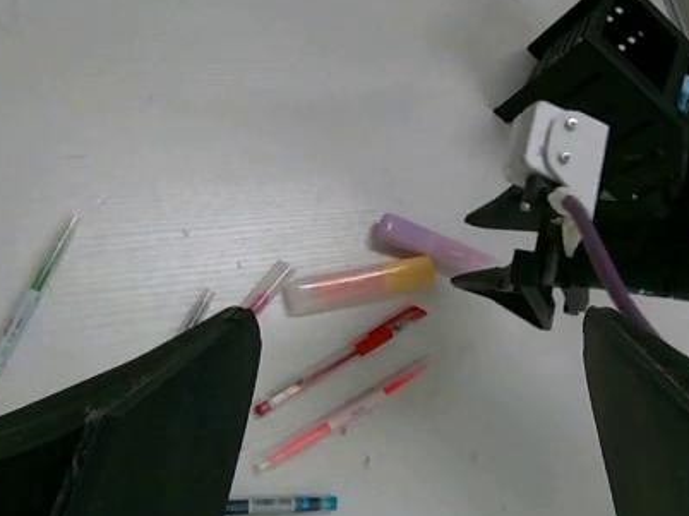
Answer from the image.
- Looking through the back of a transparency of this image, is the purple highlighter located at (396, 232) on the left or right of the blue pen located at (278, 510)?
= left
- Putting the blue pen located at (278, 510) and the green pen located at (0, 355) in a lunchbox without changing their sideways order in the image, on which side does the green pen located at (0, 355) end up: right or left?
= left
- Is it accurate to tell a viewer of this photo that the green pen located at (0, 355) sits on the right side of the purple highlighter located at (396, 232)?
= no
